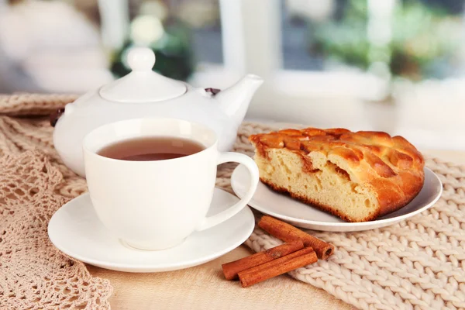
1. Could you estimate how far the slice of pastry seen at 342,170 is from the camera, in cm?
68.2 cm
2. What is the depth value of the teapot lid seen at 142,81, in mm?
750 mm
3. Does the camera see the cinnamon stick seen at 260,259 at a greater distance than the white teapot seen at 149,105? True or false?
False
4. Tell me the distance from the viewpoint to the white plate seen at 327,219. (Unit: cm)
68.7 cm
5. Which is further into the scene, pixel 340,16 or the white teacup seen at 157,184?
Pixel 340,16
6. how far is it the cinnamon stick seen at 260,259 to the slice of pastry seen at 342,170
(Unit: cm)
10.3 cm
